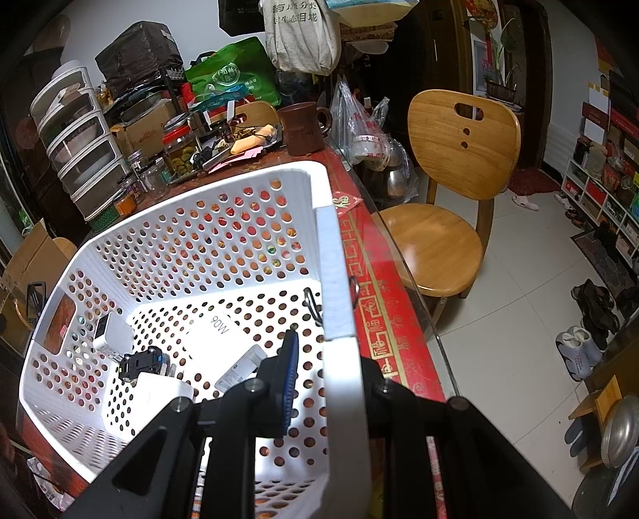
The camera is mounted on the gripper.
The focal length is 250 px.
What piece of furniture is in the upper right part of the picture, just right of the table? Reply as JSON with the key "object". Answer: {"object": "wooden chair"}
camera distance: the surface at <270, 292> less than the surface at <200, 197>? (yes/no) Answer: no
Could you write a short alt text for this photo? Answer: A robot gripper reaches over a white perforated basket holding a few small items in a cluttered home.
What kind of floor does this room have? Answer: The floor is covered in pale, glossy square tiles.
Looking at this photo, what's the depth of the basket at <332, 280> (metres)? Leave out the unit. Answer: 0.089
